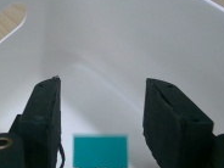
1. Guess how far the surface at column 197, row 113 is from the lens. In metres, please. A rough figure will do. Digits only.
0.08
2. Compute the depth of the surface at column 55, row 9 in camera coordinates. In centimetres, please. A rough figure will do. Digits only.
22
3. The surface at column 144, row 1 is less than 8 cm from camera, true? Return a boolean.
False
